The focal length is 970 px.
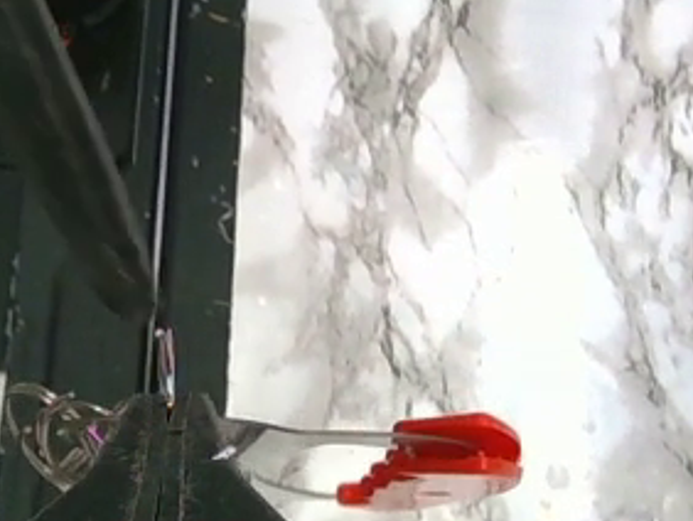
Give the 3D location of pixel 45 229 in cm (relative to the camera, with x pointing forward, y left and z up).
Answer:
(43.3, 13.9, 1.4)

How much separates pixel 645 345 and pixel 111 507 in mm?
338

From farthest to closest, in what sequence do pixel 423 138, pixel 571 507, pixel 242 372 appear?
pixel 423 138 → pixel 242 372 → pixel 571 507

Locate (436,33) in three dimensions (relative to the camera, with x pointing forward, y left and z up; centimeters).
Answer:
(45.4, -4.0, 10.4)

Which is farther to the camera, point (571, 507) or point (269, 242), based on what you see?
point (269, 242)

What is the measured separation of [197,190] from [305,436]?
12.4 cm

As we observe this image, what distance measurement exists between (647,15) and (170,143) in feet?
0.724

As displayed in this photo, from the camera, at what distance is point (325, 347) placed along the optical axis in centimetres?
40.9

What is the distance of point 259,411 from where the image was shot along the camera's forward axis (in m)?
0.402

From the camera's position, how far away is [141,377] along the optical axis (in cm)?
41.2

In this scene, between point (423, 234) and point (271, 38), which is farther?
point (271, 38)

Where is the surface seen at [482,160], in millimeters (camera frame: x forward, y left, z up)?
(432, -58, 43)

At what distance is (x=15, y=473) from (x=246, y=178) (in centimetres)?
16.5

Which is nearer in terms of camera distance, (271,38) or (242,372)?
(242,372)

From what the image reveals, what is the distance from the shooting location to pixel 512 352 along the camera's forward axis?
404 mm

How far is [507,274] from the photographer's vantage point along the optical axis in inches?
16.33

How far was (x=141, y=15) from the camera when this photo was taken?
46.5 centimetres

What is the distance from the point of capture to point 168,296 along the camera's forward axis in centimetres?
42.3

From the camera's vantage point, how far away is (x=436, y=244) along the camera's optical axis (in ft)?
1.382

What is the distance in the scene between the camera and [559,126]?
435 millimetres

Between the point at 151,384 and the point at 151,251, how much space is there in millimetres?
62

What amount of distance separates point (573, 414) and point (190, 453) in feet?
0.996

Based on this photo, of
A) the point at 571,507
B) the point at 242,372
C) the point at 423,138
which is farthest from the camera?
the point at 423,138
